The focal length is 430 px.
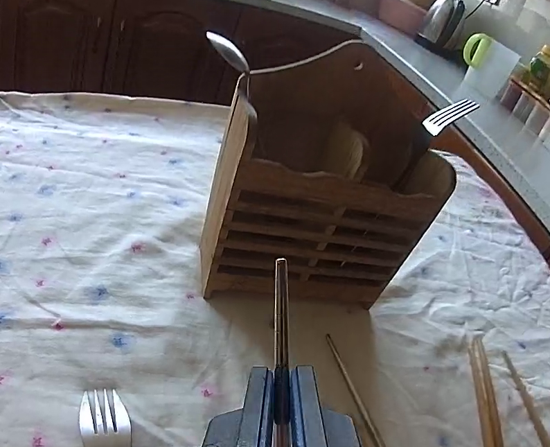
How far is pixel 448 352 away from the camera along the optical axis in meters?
0.333

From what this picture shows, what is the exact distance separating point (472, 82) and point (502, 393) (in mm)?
999

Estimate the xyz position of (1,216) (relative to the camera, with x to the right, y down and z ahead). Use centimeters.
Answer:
(-21.8, -1.1, 29.2)

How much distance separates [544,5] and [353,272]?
1.439 meters

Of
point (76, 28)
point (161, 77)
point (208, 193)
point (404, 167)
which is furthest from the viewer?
point (161, 77)

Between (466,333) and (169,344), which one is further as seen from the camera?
(466,333)

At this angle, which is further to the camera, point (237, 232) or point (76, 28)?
point (76, 28)

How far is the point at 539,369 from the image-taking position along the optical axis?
1.152ft

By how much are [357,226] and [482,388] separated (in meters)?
0.183

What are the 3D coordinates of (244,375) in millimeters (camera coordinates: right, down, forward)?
(-20, 96, 260)

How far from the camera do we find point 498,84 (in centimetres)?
105.3

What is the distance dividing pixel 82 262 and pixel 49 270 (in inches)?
1.00

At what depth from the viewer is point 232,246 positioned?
0.274 meters

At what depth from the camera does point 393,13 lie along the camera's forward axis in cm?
147.8

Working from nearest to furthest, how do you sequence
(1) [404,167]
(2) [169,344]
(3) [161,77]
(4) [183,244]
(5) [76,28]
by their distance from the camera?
1. (2) [169,344]
2. (1) [404,167]
3. (4) [183,244]
4. (5) [76,28]
5. (3) [161,77]

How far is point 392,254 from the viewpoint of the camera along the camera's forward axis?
0.306 meters

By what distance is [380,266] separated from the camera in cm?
31.2

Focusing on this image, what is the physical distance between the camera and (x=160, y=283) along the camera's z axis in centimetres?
29.7

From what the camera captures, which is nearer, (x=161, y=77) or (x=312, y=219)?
(x=312, y=219)

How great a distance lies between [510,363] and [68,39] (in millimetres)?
1264

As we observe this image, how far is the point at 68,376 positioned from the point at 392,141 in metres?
0.270

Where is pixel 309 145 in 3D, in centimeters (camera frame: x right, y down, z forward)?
(2.4, -5.5, 29.6)

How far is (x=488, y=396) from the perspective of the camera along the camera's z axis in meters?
0.305
